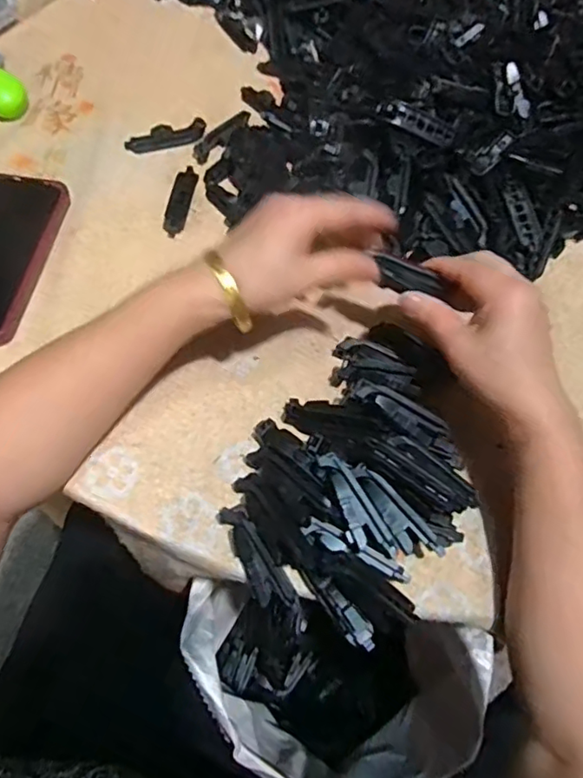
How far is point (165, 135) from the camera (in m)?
0.52
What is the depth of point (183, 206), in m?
0.48
